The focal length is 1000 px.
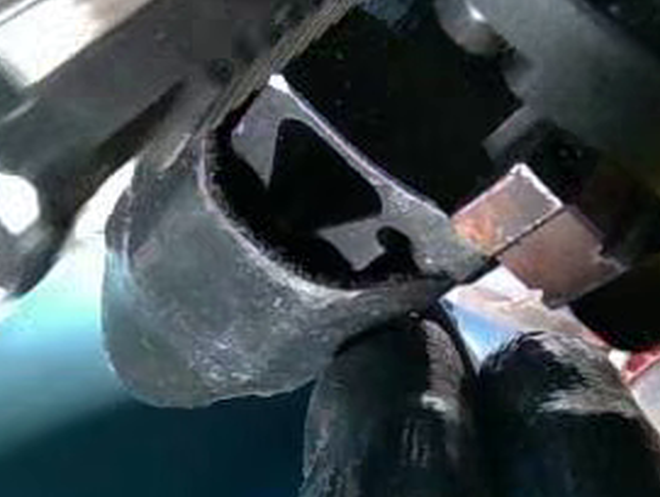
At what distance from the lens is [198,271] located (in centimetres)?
7.9

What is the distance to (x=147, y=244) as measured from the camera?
0.08 meters

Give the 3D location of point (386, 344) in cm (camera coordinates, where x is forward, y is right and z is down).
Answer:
(7.7, 0.5, 0.8)

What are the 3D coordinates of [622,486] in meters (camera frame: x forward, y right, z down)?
(0.063, 0.020, 0.016)

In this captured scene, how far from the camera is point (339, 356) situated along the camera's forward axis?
7.9 cm

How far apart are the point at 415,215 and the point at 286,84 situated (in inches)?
0.50

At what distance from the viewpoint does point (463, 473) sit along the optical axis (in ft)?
0.22

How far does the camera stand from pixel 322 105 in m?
0.07

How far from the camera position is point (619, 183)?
64 mm

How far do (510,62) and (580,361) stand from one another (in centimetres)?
2.8

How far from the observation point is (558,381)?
7.5cm

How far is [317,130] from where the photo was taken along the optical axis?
67 millimetres

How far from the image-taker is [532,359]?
0.257ft

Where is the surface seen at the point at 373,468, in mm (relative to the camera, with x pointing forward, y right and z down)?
(65, 3, 15)
